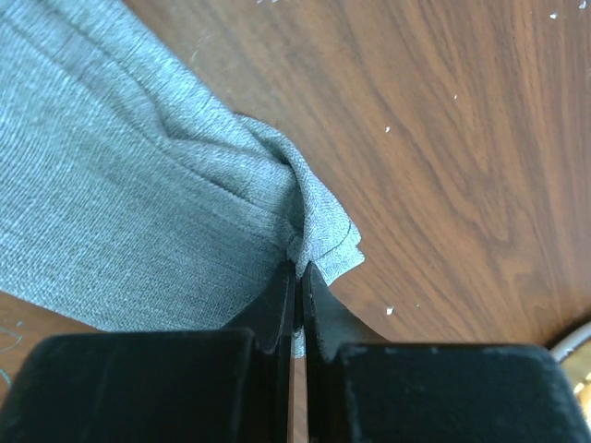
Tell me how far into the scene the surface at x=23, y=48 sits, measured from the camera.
I'd say 0.092 m.
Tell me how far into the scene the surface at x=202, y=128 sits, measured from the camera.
I'd say 0.119 m.
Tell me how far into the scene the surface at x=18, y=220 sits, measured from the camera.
I'd say 0.106 m.
